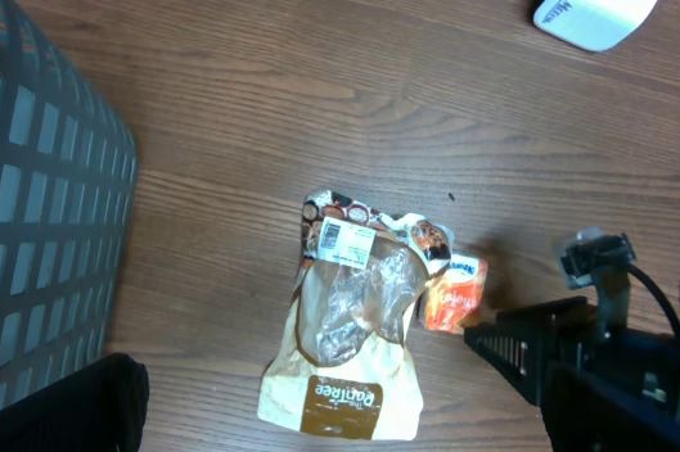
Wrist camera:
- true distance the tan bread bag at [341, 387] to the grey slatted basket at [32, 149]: 29.0 centimetres
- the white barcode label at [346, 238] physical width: 4.6 centimetres
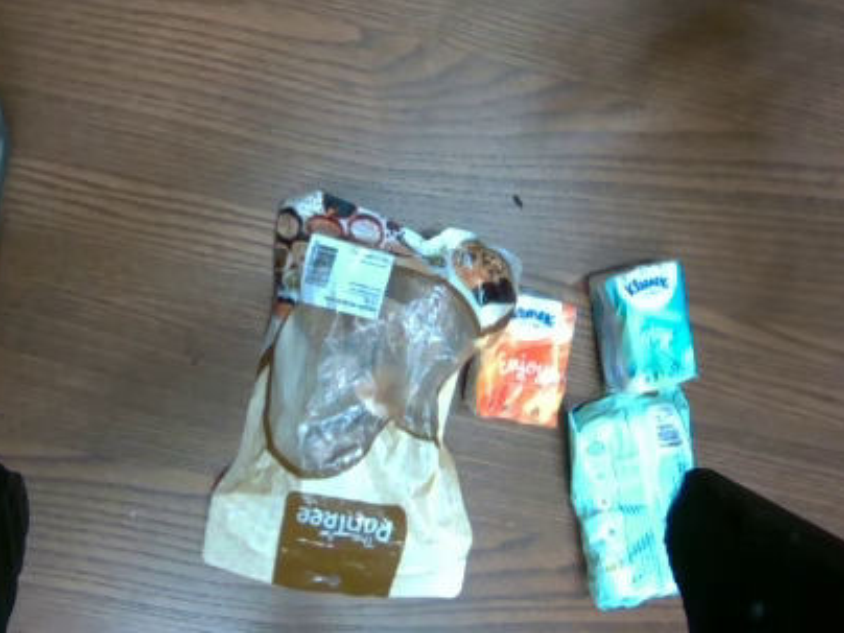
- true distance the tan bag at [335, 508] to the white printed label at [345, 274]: 13.0 centimetres
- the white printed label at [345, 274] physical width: 4.8 centimetres
